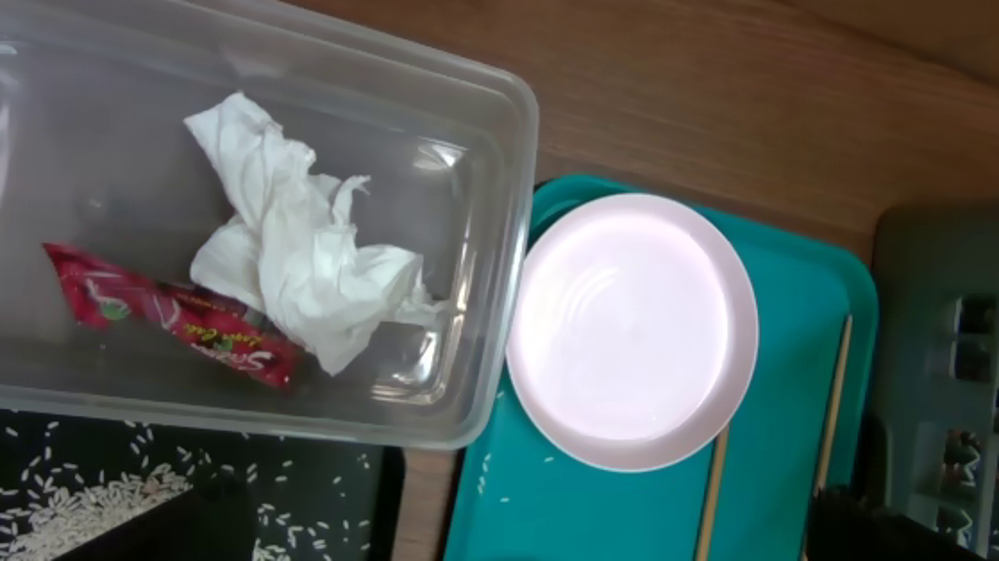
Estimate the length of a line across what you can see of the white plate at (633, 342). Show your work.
Real size ≈ 18.6 cm
Opposite edges: (608, 468), (663, 199)
Size in pixels = √((663 - 608)² + (468 - 199)²) = 275 px
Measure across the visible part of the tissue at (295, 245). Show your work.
Real size ≈ 8.7 cm
Opposite edges: (253, 308), (339, 181)
Size in pixels = √((339 - 253)² + (308 - 181)²) = 153 px
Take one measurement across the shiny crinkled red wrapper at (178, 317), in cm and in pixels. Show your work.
Real size ≈ 13.1 cm
Opposite edges: (59, 277), (298, 357)
Size in pixels = √((298 - 59)² + (357 - 277)²) = 252 px
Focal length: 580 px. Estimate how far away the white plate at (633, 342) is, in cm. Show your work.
Distance = focal length × real size / size in pixels = 580 × 18.6 / 275 = 39.2 cm
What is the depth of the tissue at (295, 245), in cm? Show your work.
Distance = focal length × real size / size in pixels = 580 × 8.7 / 153 = 33.0 cm
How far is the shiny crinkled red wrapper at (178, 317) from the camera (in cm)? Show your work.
Distance = focal length × real size / size in pixels = 580 × 13.1 / 252 = 30.2 cm
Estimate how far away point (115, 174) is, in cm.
32.1
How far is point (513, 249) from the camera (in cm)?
28.5
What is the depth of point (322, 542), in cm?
35.2
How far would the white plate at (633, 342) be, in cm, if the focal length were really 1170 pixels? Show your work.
Distance = focal length × real size / size in pixels = 1170 × 18.6 / 275 = 79.1 cm
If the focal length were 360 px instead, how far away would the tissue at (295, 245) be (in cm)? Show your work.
Distance = focal length × real size / size in pixels = 360 × 8.7 / 153 = 20.5 cm
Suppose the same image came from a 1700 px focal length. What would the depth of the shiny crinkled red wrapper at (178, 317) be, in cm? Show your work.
Distance = focal length × real size / size in pixels = 1700 × 13.1 / 252 = 88.4 cm
